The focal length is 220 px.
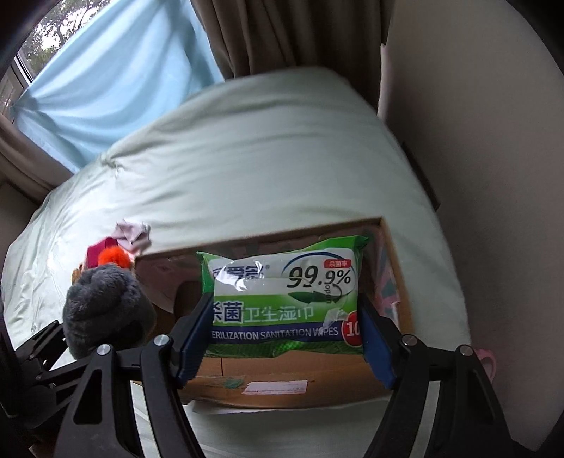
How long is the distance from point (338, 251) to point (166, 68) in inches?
36.69

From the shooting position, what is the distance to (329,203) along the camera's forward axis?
30.3 cm

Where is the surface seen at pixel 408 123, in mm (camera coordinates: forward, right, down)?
(480, 362, -326)

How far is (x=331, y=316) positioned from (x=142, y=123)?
107.4cm

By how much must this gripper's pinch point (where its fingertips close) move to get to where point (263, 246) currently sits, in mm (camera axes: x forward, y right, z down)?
(84, -19, -27)

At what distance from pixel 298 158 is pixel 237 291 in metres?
0.299

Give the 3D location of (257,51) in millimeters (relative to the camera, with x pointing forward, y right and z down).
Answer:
(447, -68, -531)

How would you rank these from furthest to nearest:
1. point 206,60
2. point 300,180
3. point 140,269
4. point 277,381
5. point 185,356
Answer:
point 206,60, point 300,180, point 140,269, point 277,381, point 185,356

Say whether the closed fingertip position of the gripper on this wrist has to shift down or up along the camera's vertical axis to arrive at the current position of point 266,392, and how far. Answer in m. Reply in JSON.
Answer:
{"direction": "down", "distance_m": 0.110}

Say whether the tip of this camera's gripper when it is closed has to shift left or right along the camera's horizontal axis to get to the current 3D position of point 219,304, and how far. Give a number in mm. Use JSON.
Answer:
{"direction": "left", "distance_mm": 31}

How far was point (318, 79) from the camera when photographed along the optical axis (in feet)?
1.367

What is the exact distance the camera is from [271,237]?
0.681 feet

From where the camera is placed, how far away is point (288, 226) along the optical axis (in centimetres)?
30.6

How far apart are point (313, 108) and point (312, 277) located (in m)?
0.408

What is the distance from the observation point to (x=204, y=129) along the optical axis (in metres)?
0.447

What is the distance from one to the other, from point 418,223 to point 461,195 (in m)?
0.230

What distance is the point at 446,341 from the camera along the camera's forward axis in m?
0.195

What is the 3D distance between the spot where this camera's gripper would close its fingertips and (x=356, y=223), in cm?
10.5

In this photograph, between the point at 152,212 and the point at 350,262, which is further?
the point at 152,212

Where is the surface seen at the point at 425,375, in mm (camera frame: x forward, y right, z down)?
(50, 49, 47)

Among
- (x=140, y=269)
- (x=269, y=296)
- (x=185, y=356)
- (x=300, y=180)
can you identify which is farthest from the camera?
(x=300, y=180)

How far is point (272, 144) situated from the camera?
37.5 cm

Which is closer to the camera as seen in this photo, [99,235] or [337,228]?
[337,228]

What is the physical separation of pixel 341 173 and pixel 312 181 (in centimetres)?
4.8

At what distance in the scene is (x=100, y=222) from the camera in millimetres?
429

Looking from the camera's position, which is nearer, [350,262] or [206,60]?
[350,262]

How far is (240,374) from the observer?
0.761 ft
